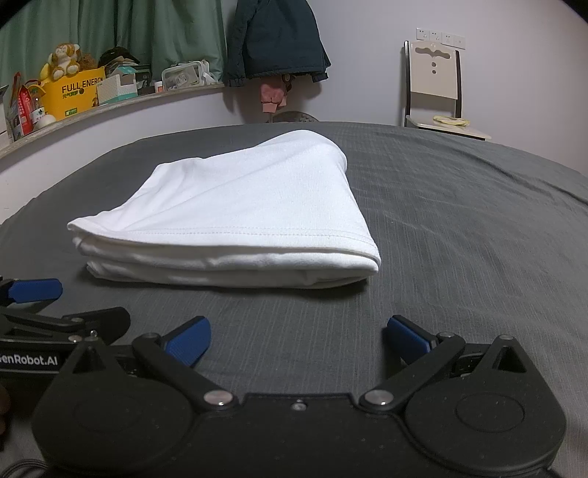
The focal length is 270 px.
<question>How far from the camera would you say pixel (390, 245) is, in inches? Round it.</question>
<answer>Pixel (390, 245) sits about 8 in away.</answer>
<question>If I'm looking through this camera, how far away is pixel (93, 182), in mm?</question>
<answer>I'd estimate 428 mm.</answer>
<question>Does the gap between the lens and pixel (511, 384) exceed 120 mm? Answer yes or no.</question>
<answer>no</answer>
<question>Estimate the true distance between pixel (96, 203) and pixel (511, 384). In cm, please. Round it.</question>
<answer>Roughly 48 cm in a straight line.</answer>
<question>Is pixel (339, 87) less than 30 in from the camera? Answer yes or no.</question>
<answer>no</answer>
